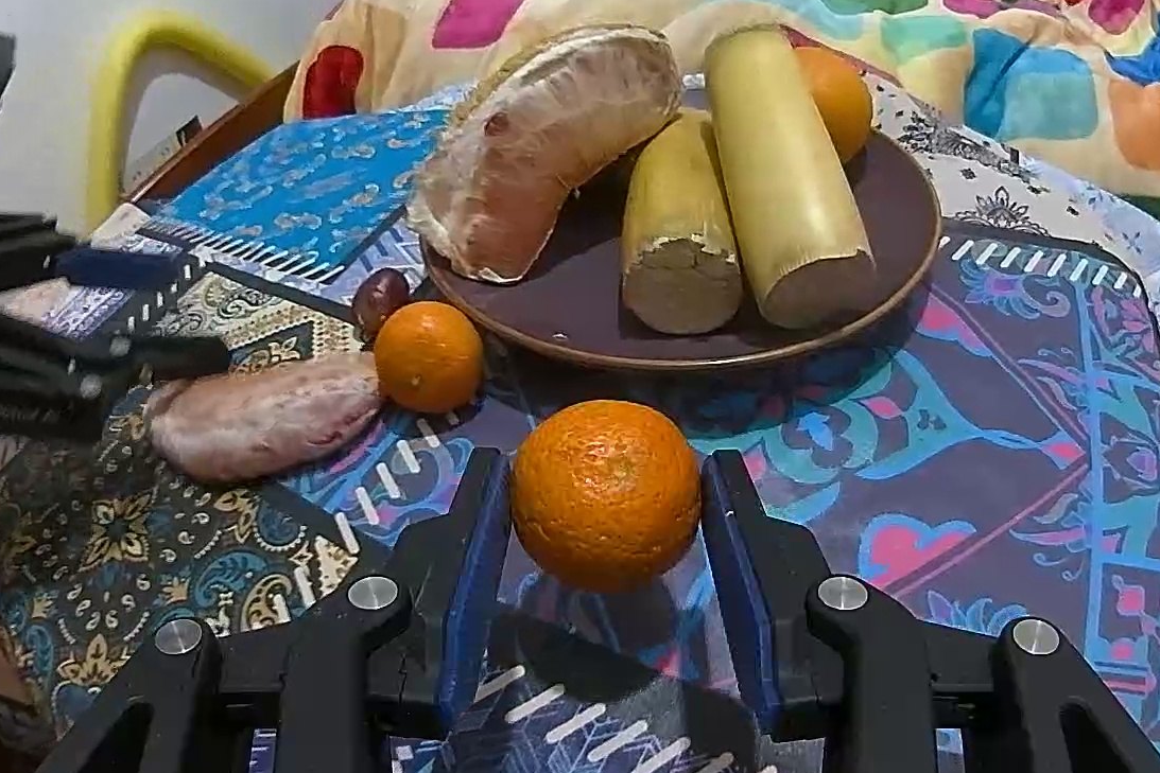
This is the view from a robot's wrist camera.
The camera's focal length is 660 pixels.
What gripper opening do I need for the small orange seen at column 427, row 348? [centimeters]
~3.2 cm
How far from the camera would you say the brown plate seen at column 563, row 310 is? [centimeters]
~20.8 cm
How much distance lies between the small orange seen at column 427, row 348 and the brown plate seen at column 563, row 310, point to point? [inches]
~1.8 in
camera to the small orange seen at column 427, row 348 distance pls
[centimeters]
~18.3 cm
